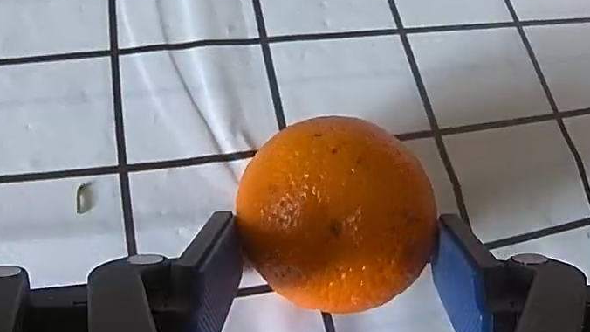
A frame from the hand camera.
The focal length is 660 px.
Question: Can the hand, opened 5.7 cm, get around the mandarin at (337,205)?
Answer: yes

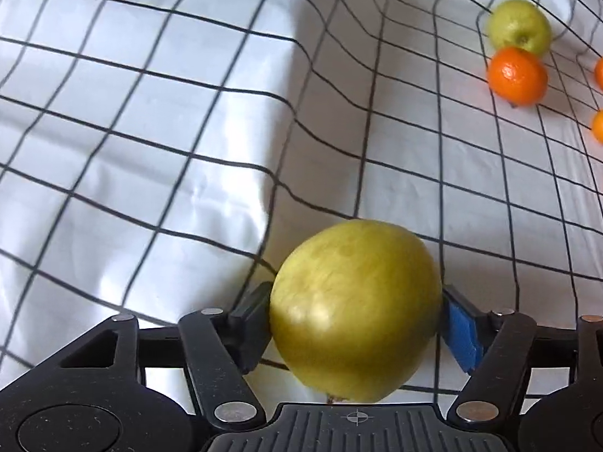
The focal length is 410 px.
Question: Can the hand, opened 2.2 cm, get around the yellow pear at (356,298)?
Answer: no

